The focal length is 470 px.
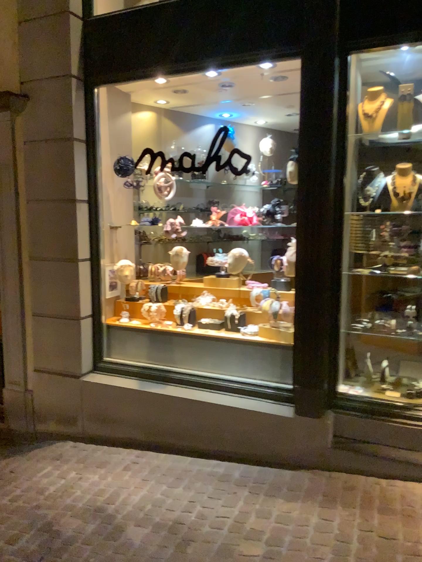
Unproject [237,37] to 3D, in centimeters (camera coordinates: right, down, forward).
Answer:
(19, -163, 319)

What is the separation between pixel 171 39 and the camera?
3.39 metres

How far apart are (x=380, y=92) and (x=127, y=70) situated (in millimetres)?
1867

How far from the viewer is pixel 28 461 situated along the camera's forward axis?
3494 millimetres

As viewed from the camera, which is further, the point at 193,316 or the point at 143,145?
the point at 143,145

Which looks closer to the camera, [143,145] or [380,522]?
[380,522]

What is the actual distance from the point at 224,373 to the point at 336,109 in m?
2.06

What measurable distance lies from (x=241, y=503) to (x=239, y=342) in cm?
121

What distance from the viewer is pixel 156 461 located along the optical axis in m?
3.34

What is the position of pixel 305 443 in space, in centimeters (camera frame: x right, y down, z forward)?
(64, 113, 311)

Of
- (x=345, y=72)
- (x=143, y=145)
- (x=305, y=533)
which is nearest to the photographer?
(x=305, y=533)

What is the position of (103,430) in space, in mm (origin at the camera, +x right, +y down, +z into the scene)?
(-878, 1279, 3822)

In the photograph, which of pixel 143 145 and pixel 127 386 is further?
pixel 143 145

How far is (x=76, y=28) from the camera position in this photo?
3.61 m

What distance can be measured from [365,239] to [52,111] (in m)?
2.61

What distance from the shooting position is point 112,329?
408 centimetres

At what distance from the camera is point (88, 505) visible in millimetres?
2836

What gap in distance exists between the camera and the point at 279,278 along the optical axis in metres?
3.82

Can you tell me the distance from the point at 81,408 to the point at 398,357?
2.58 m

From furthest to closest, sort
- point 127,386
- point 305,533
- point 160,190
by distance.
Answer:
point 160,190, point 127,386, point 305,533

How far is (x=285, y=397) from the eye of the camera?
3.34 metres

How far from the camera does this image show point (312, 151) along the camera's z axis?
115 inches

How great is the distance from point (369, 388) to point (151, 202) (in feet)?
8.12
